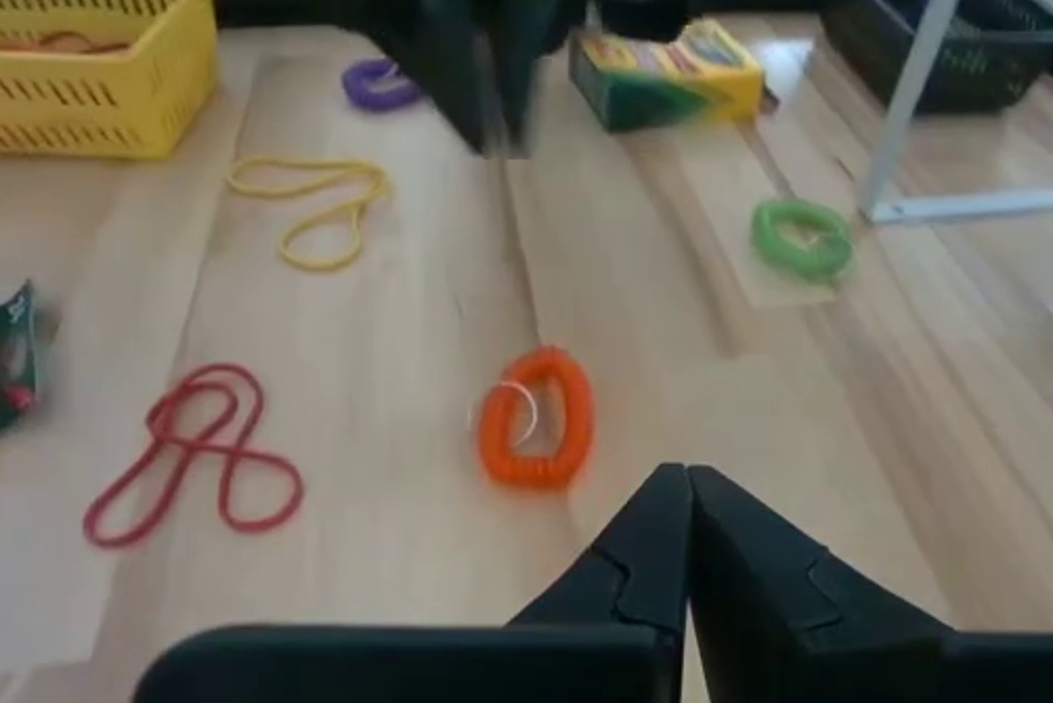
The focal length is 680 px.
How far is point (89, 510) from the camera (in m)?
0.21
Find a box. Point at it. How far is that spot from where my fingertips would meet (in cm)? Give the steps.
Where the fingertips would meet: pixel (695, 490), depth ≈ 10.9 cm
Box: pixel (693, 78), depth ≈ 37.8 cm
Ahead = object depth − fingertip depth = 37.8 − 10.9 = 26.9 cm
Right of the fingertips ≈ 2.5 cm
Down from the fingertips ≈ -18.3 cm
Straight-line distance = √(ahead² + right² + down²) = √(26.9² + 2.5² + (-18.3)²) = 32.6 cm
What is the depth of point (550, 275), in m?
0.30
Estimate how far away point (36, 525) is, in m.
0.21
